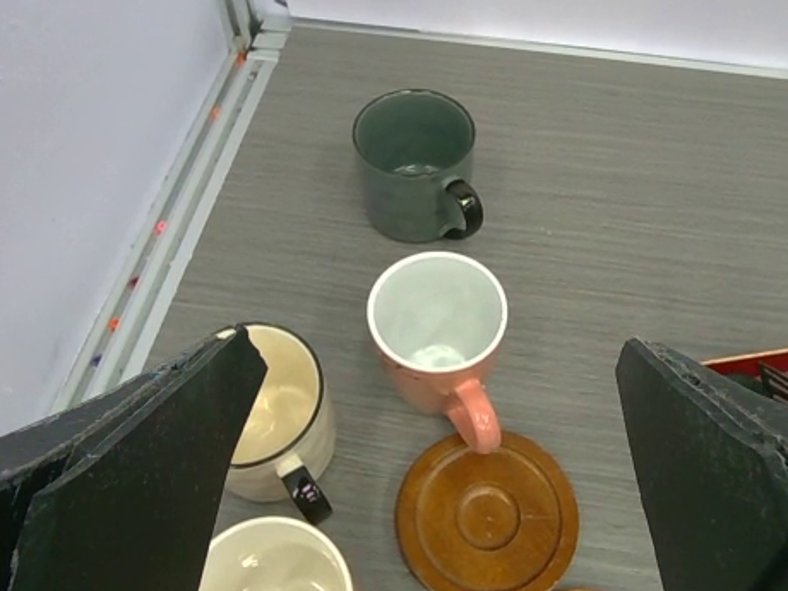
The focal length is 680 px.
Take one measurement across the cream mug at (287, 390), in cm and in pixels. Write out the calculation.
Real size ≈ 10.2 cm
Edge pixels: (278, 499), (293, 332)
Apparent size = √((293 - 278)² + (499 - 332)²) = 168 px
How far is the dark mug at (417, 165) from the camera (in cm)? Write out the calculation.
Real size ≈ 7.8 cm
Edge pixels: (363, 170), (472, 161)
Apparent size = √((472 - 363)² + (170 - 161)²) = 109 px
Distance from the camera = focal length × real size / apparent size = 680 × 7.8 / 109 = 48.7 cm
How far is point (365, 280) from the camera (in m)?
0.522
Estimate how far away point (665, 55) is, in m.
0.688
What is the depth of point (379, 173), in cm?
47.2
